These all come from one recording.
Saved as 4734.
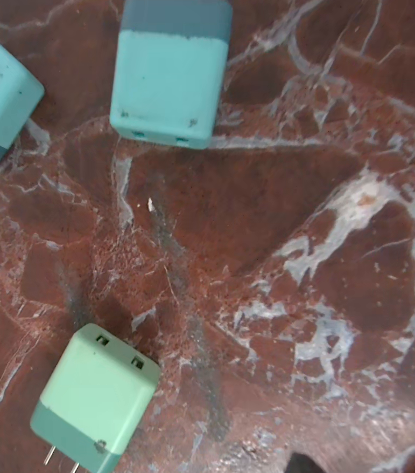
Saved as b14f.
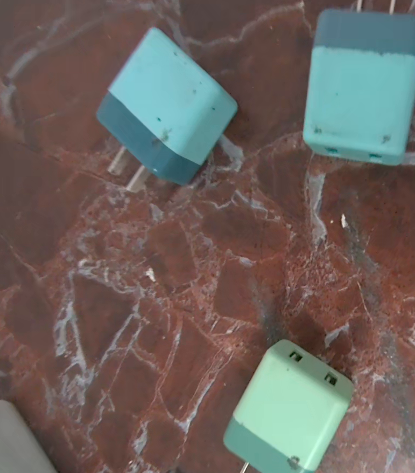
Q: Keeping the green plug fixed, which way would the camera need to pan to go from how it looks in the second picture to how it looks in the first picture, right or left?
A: right
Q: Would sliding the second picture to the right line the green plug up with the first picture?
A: no
